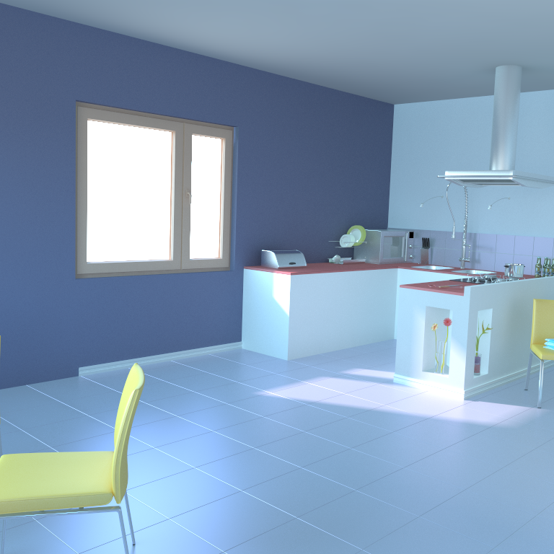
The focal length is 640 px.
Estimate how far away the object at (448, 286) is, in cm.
482.3
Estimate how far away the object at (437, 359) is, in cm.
472.2
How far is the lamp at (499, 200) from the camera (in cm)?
618.1
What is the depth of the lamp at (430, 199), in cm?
668.6
